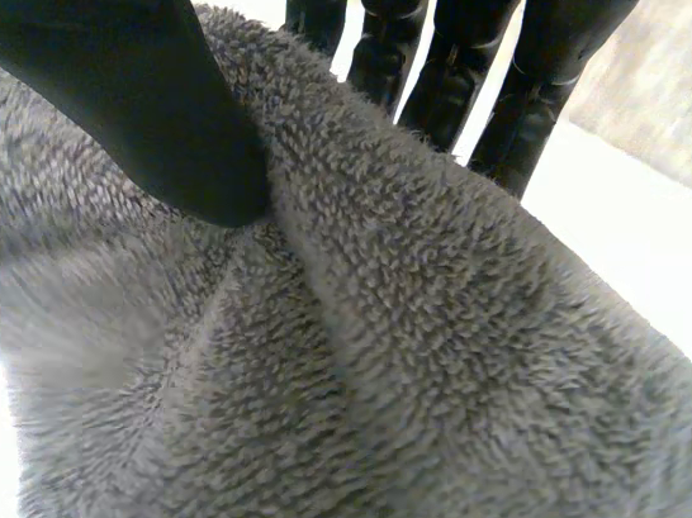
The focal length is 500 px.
Does the camera see the spot at (612, 109) at a greater distance than the spot at (617, 181)?
Yep
please estimate depth for the spot at (663, 169)
I need it in millimetres.
516 mm
Is the spot at (654, 99) less than 1000 mm out from the lens?
Yep
Range to the spot at (611, 164)? I need it in millimetres.
487 mm
The spot at (686, 194) closer than 1100 mm to the lens?
Yep
Length of the straight line joining the spot at (617, 181) and the spot at (612, 109)? I need it in millimetres.
124 mm
